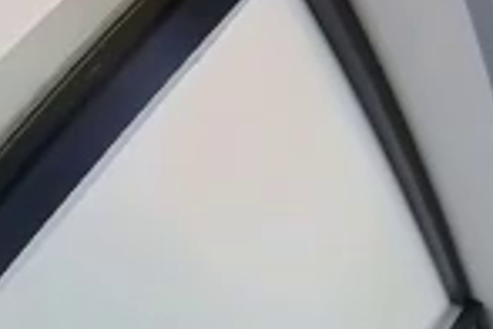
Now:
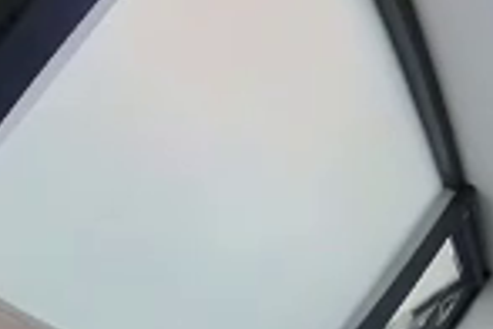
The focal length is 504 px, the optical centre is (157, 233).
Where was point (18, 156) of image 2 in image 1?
[30, 287]
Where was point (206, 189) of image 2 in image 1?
[211, 317]
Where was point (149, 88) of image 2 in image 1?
[156, 224]
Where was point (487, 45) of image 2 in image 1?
[485, 170]
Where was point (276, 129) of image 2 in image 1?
[280, 257]
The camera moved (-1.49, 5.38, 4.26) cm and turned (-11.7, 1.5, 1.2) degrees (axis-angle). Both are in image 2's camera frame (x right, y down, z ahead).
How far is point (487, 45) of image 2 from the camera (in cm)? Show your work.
Same point in image 1: (485, 170)
Lens distortion: too large to triangulate
Depth by eye ~ 110.0 cm
